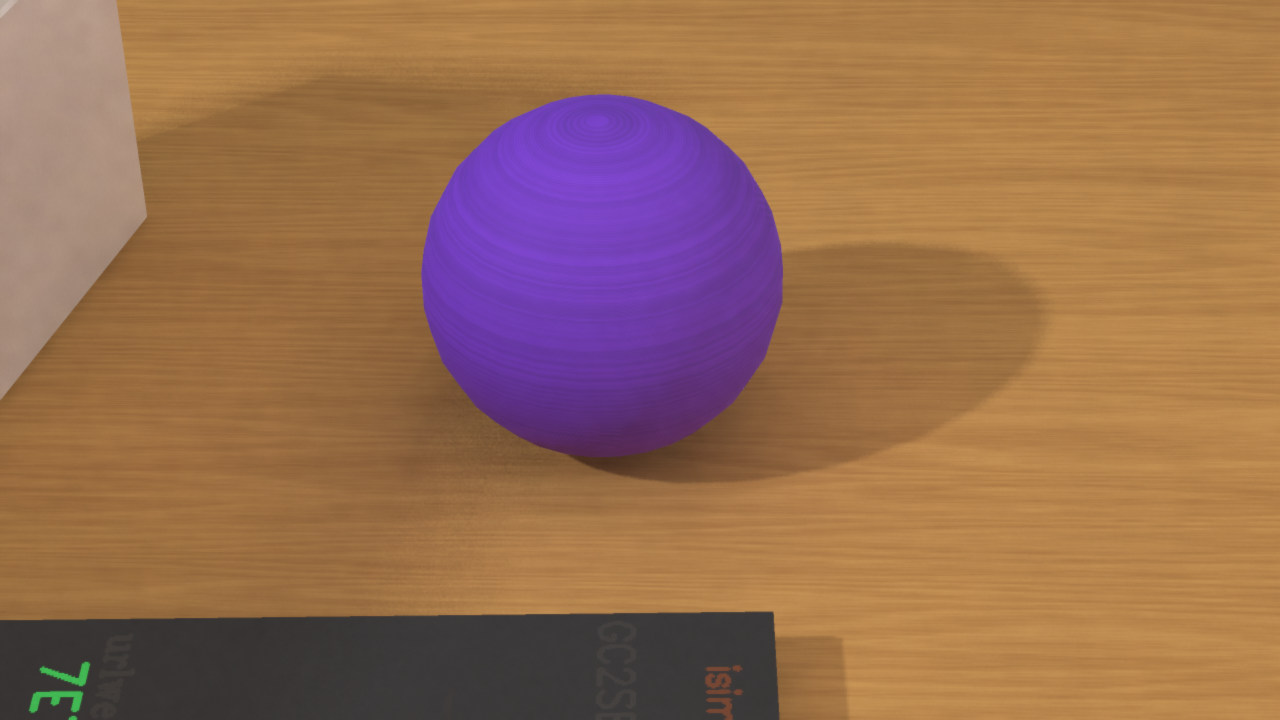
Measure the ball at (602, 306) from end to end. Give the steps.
True size ≈ 6.5 cm
Opposite edges: (602, 95), (602, 456)
Apparent size = 456 - 95 = 361 px
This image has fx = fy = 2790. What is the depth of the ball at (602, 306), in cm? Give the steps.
Depth = focal length * true size / apparent size = 2790 * 6.5 / 361 = 50.2 cm
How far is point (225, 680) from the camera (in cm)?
46.1
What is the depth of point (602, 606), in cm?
49.2
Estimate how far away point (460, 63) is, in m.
0.648
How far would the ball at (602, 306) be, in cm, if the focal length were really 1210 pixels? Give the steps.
Depth = focal length * true size / apparent size = 1210 * 6.5 / 361 = 21.8 cm
